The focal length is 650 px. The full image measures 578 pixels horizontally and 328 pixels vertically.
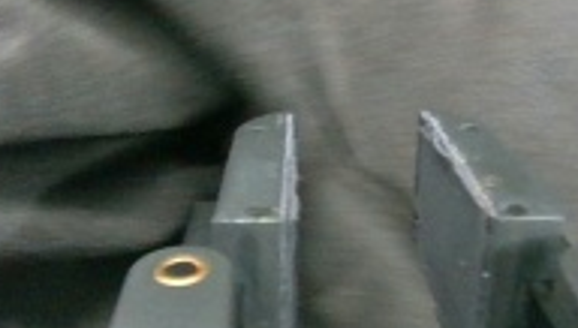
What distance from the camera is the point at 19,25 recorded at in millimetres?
103

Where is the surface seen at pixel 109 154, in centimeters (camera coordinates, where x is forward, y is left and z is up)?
(11.9, 3.2, 0.2)

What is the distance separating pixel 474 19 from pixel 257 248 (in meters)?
0.094

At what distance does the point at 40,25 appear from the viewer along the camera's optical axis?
0.336 feet

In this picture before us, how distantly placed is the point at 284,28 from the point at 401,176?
40 millimetres

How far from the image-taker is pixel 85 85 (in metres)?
0.104

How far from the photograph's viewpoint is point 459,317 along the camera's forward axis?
0.260 ft

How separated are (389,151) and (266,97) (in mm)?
32

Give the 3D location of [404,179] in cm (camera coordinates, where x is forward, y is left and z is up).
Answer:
(13.8, -2.5, -0.3)

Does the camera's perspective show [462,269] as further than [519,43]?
No

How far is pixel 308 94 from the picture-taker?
0.422 feet

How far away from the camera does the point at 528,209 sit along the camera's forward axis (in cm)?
7.2

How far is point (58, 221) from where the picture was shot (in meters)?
0.114

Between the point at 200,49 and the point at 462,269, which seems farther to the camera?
the point at 200,49

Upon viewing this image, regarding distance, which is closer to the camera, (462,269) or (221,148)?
(462,269)

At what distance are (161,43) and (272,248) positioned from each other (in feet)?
0.178

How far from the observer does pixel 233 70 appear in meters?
0.118

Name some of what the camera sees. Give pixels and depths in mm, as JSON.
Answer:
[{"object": "grey cloth", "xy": [299, 31], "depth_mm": 127}]
